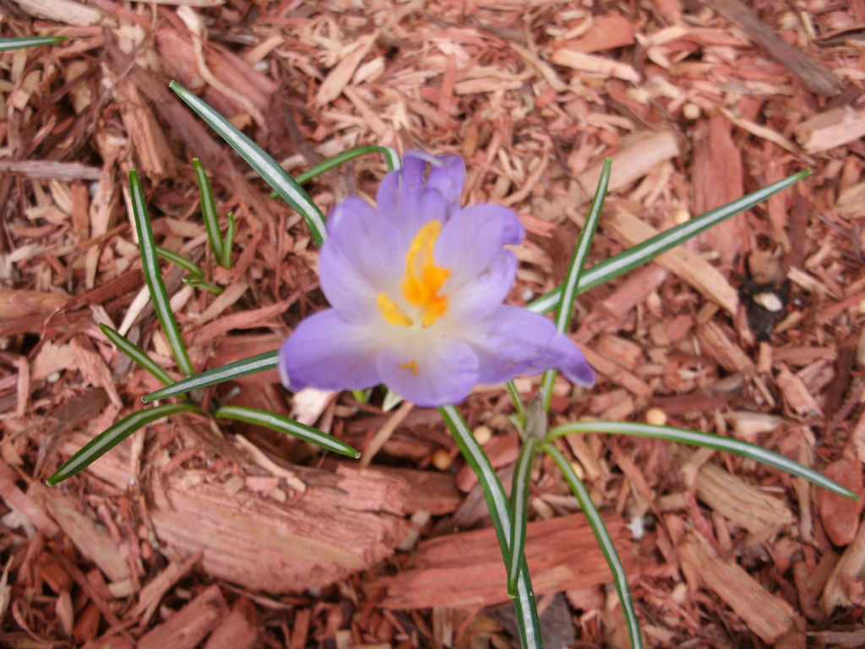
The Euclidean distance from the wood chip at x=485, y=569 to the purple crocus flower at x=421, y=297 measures 8.5 centimetres.
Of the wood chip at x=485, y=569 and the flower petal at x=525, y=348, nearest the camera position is the flower petal.
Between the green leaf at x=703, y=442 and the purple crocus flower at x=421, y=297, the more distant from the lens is the green leaf.
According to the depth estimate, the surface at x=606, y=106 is 21.3 centimetres from the camera.
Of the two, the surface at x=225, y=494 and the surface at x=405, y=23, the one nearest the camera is the surface at x=225, y=494.
